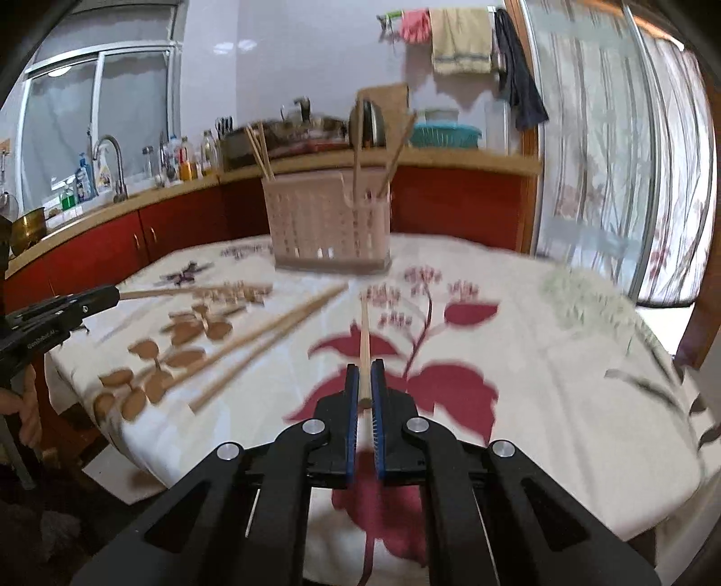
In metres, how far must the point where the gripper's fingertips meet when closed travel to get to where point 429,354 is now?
0.122

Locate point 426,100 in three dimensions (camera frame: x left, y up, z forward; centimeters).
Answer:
(-27.9, 89.1, 94.4)

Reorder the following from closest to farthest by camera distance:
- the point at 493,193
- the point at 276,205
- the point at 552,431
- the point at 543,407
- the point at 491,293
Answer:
the point at 552,431
the point at 543,407
the point at 491,293
the point at 276,205
the point at 493,193

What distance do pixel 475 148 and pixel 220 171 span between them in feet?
3.683

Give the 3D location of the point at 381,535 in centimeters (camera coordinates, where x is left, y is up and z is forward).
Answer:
(-1.0, -12.0, 10.6)

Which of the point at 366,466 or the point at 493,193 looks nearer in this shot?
the point at 366,466

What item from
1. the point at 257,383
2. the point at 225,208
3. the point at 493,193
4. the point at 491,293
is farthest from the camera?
the point at 225,208

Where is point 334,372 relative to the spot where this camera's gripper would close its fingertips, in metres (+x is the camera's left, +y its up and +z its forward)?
(0.025, -0.020, 0.095)

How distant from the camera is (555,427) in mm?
150

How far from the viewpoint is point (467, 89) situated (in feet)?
2.753

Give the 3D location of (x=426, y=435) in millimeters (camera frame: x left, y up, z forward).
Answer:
(-17, -36, 69)

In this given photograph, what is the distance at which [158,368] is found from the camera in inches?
8.84

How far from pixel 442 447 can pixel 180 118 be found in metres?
1.873

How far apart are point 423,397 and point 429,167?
582mm

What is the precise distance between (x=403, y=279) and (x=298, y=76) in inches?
58.58

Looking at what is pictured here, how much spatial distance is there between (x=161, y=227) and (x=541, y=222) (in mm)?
1641

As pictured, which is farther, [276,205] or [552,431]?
[276,205]

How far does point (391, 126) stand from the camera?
101.3cm

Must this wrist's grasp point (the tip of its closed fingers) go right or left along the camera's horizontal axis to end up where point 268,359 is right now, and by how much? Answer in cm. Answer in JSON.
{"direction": "left", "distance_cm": 8.8}

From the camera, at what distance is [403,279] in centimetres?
37.8

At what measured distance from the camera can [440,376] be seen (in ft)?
0.695

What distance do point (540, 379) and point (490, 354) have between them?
0.054 m

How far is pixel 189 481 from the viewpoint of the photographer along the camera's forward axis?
0.046m

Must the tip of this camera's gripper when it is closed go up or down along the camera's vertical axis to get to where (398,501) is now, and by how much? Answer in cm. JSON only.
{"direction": "down", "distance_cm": 7.3}

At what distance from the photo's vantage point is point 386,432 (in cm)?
7.3

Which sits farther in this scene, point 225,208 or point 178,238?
point 225,208

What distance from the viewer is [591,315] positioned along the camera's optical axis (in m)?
0.268
